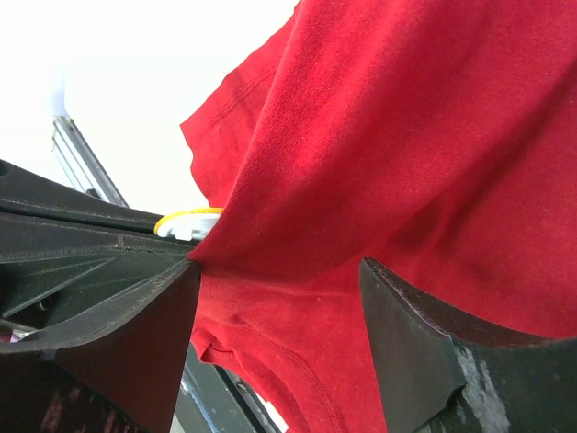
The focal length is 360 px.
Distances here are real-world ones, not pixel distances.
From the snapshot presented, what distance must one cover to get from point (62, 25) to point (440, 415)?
2.267 ft

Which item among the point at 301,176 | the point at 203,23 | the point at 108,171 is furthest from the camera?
the point at 108,171

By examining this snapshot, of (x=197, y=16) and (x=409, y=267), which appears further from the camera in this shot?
(x=197, y=16)

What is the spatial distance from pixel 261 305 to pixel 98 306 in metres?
0.20

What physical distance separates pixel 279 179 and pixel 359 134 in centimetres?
3.3

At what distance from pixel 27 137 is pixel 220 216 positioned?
2.203 feet

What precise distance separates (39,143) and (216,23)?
521 mm

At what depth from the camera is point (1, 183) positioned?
4.74 inches

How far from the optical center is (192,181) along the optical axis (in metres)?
0.35

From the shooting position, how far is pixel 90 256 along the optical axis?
136 mm

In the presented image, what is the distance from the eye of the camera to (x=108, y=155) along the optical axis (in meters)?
0.49

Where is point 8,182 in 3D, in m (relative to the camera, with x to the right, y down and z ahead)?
(-0.095, -0.012, 0.122)

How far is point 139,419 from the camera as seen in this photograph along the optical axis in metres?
0.09

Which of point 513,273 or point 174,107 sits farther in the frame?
point 174,107

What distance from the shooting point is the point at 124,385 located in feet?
0.27

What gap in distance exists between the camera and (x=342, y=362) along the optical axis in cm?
24.2

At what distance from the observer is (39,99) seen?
0.60 metres

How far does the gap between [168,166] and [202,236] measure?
259mm

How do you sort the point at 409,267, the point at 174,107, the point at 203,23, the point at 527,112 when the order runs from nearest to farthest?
the point at 527,112 < the point at 409,267 < the point at 203,23 < the point at 174,107

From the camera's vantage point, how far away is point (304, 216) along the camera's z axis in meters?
0.14

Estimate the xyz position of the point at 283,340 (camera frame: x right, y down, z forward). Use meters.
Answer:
(-0.004, 0.095, 0.276)

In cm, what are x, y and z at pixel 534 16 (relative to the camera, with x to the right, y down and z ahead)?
(9.6, -7.8, 13.8)

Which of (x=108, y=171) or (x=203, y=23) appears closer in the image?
(x=203, y=23)
